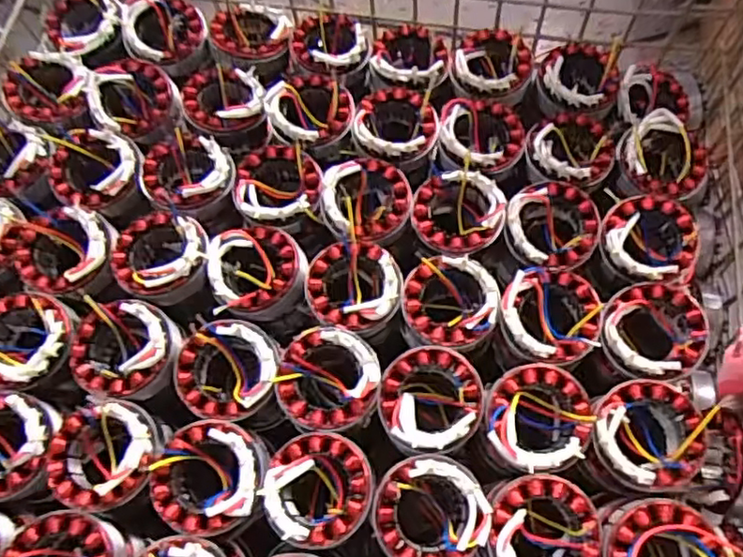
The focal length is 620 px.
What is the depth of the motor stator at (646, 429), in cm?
50.9
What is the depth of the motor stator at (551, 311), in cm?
55.2
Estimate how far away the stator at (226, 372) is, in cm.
54.6
